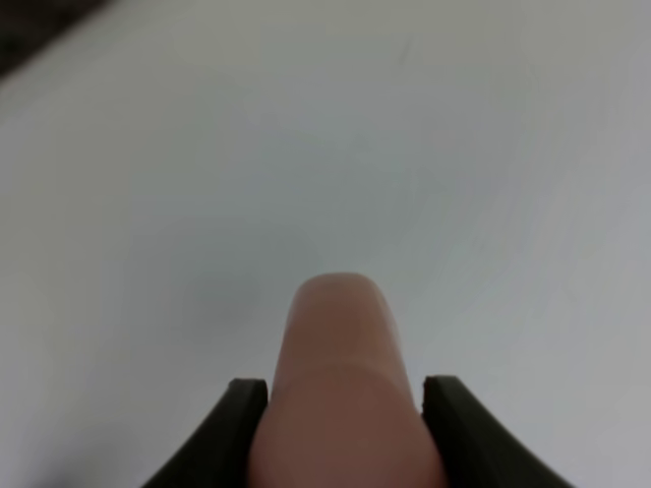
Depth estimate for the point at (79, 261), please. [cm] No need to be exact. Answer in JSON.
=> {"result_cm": 24}
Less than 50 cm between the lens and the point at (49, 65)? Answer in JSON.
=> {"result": true}
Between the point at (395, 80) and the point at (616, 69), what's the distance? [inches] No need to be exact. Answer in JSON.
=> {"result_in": 3}
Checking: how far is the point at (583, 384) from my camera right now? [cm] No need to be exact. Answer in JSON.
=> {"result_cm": 24}
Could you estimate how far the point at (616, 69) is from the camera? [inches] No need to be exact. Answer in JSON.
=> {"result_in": 9}
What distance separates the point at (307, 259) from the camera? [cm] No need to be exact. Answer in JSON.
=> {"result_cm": 24}
